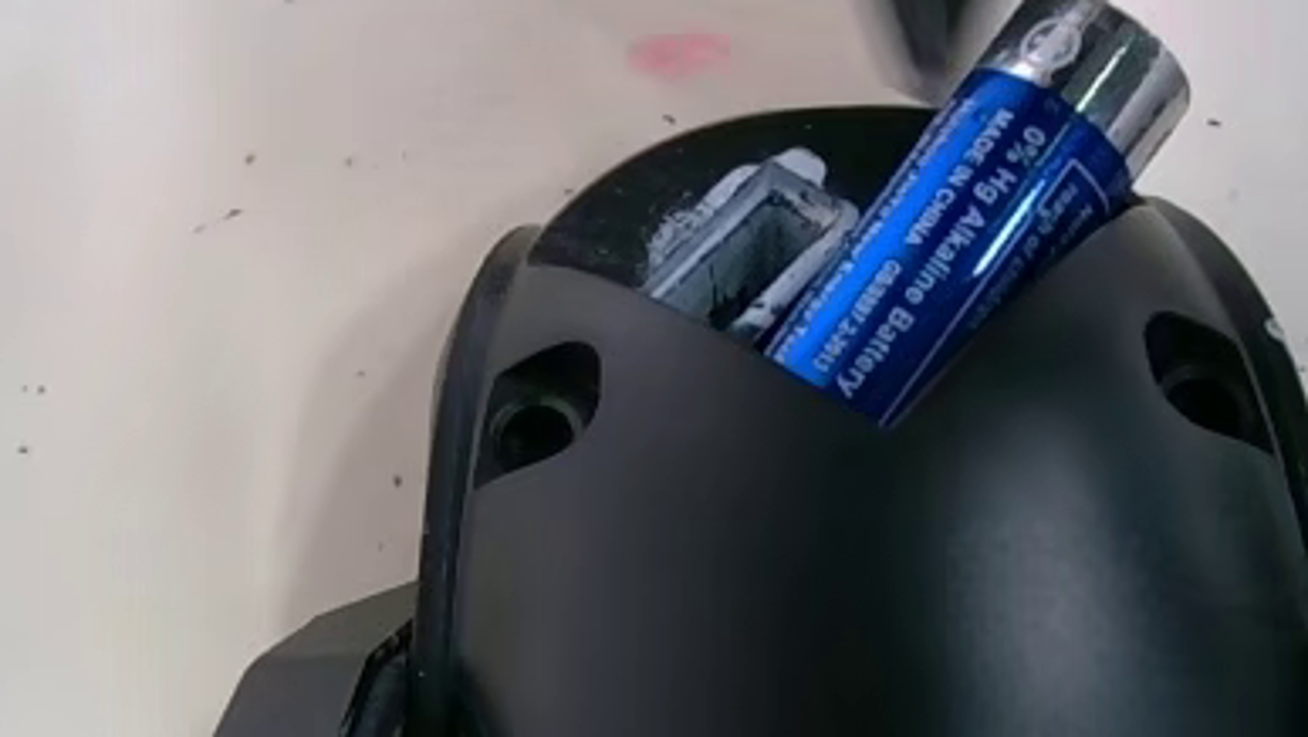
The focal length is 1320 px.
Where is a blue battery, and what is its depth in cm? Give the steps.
Location: (1073, 103)
Opposite edges: (846, 402), (1136, 23)
Apparent span = √((1136 − 846)² + (402 − 23)²) = 477 px
Physical span ≈ 3.2 cm
Depth = focal length × physical span / apparent span = 1320 × 3.2 / 477 = 8.9 cm
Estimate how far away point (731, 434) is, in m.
0.08
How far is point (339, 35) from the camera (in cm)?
12.8
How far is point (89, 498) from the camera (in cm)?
11.0
